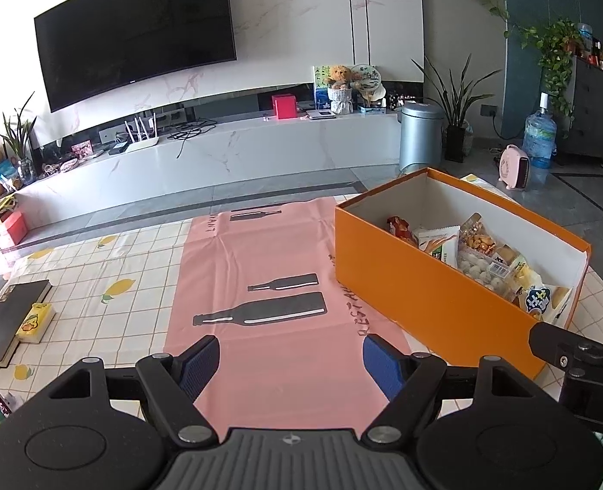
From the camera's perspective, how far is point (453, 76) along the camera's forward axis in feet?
5.87

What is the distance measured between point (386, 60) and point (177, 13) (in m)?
1.24

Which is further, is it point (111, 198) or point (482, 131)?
point (482, 131)

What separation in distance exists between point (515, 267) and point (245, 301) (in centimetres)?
36.3

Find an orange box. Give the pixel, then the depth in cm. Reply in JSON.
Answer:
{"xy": [428, 289], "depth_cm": 29.9}

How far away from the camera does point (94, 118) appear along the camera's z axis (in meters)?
1.57

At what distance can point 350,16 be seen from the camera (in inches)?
59.59

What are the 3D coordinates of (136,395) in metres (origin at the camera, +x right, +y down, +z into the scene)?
(-0.050, 0.045, 0.081)

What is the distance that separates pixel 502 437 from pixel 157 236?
607mm

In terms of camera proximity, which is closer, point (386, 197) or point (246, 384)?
point (246, 384)

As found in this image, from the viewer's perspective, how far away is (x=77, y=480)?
1.36 inches

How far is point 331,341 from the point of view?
348 millimetres

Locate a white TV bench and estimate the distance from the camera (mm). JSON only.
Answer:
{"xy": [225, 160], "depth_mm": 1661}

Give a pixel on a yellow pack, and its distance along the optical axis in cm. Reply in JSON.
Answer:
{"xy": [36, 321], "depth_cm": 36.1}

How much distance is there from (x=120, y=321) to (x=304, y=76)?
1.73 meters

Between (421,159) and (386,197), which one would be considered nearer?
(386,197)

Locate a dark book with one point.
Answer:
(13,316)

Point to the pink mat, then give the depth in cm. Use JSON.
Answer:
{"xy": [272, 278], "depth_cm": 44.8}

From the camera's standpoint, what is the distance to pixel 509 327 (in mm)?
229

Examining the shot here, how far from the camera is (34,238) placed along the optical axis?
58.94 inches

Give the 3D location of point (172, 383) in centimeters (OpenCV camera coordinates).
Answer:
(-3.5, 3.8, 7.7)

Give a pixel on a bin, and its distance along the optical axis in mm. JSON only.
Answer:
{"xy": [419, 135], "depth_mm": 1542}

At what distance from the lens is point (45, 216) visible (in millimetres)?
1576
